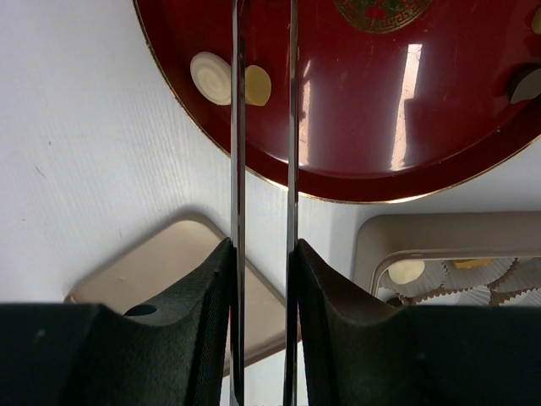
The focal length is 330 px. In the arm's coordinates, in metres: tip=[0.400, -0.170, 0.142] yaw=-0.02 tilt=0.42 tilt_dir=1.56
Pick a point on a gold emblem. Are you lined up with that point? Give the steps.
Gold emblem: pixel (370, 16)
Spot straight below the gripper: (265, 165)
Offset right in the image ≈ 0.067 m
Offset up in the image ≈ 0.098 m
Image right, in the arm's axes = (cos(yaw), sin(yaw)) = (cos(-0.02), sin(-0.02)) = (1.000, -0.020)
Image up, in the arm's axes = (-sin(yaw), cos(yaw)) = (0.020, 1.000)
Move = offset right · image right + offset up · image up = 0.067 · (1.000, -0.020) + 0.098 · (0.020, 1.000) = (0.069, 0.097) m
New position = tip + move = (0.400, -0.170) + (0.069, 0.097) = (0.469, -0.073) m
Distance to move = √(0.069² + 0.097²) = 0.119 m
Lined up (within 0.02 m)? 0.119 ≥ 0.02, so no
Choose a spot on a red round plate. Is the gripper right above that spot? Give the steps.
Red round plate: pixel (408, 114)
Spot straight below the gripper: (265, 165)
Offset right in the image ≈ 0.103 m
Offset up in the image ≈ 0.036 m
Image right, in the arm's axes = (cos(yaw), sin(yaw)) = (cos(-0.02), sin(-0.02)) = (1.000, -0.020)
Image up, in the arm's axes = (-sin(yaw), cos(yaw)) = (0.020, 1.000)
Move = offset right · image right + offset up · image up = 0.103 · (1.000, -0.020) + 0.036 · (0.020, 1.000) = (0.104, 0.034) m
New position = tip + move = (0.400, -0.170) + (0.104, 0.034) = (0.504, -0.136) m
Distance to move = √(0.104² + 0.034²) = 0.109 m
Lined up (within 0.02 m)? 0.109 ≥ 0.02, so no
